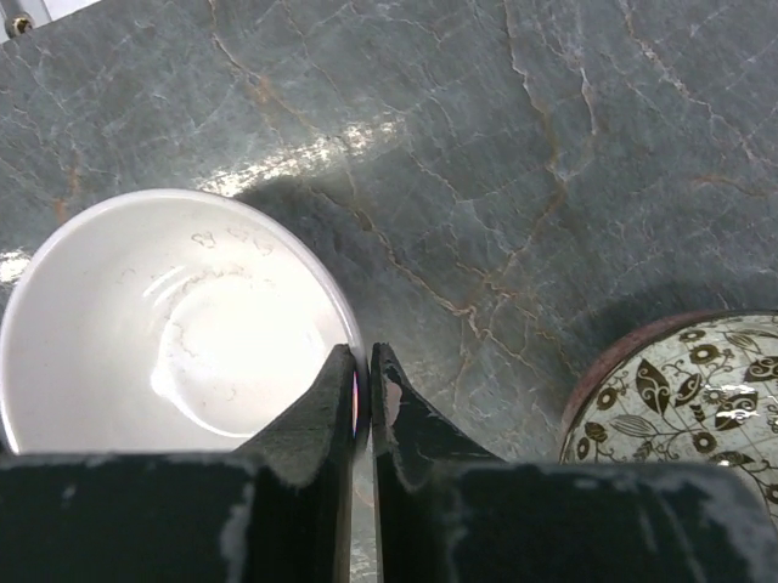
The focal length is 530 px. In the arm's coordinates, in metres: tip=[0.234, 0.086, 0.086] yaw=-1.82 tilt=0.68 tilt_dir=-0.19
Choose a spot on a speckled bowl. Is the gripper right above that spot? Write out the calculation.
Speckled bowl: pixel (734, 389)
Where the gripper would land: (372, 301)
Offset right in the image ≈ 0.146 m
Offset up in the image ≈ -0.033 m
Image right, in the arm's axes = (cos(yaw), sin(yaw)) = (cos(-1.82), sin(-1.82)) = (-0.247, -0.969)
Image up, in the arm's axes = (-sin(yaw), cos(yaw)) = (0.969, -0.247)
Move = offset right · image right + offset up · image up = 0.146 · (-0.247, -0.969) + (-0.033) · (0.969, -0.247) = (-0.068, -0.133) m
New position = tip + move = (0.234, 0.086) + (-0.068, -0.133) = (0.166, -0.047) m
Length of the move = √((-0.068)² + (-0.133)²) = 0.149 m
Lined up (within 0.02 m)? 0.149 ≥ 0.02, so no
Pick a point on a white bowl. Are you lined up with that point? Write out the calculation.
White bowl: pixel (176, 318)
Where the gripper would land: (372, 301)
Offset right in the image ≈ -0.072 m
Offset up in the image ≈ -0.001 m
Image right, in the arm's axes = (cos(yaw), sin(yaw)) = (cos(-1.82), sin(-1.82)) = (-0.247, -0.969)
Image up, in the arm's axes = (-sin(yaw), cos(yaw)) = (0.969, -0.247)
Move = offset right · image right + offset up · image up = -0.072 · (-0.247, -0.969) + (-0.001) · (0.969, -0.247) = (0.017, 0.070) m
New position = tip + move = (0.234, 0.086) + (0.017, 0.070) = (0.251, 0.156) m
Length of the move = √(0.017² + 0.070²) = 0.072 m
Lined up (within 0.02 m)? 0.072 ≥ 0.02, so no
